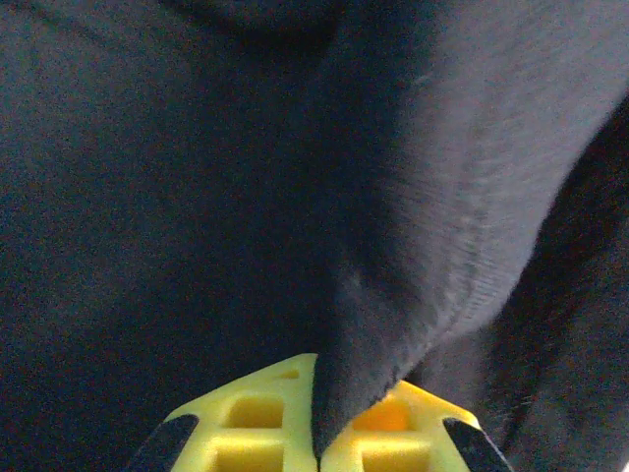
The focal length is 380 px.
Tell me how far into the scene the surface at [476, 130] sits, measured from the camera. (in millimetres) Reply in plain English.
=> The surface at [476, 130] lies at roughly 81 mm from the camera.
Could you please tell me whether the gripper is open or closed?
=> Closed, pinching some fabric
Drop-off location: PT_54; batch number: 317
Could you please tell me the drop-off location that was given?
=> PT_54
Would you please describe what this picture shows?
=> A close-up view shows a yellow gripper holding the edge of a piece of dark fabric, with more dark cloth filling the rest of the picture.
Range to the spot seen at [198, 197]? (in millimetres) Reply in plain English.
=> The estimated depth of the spot seen at [198, 197] from the camera is 153 mm.
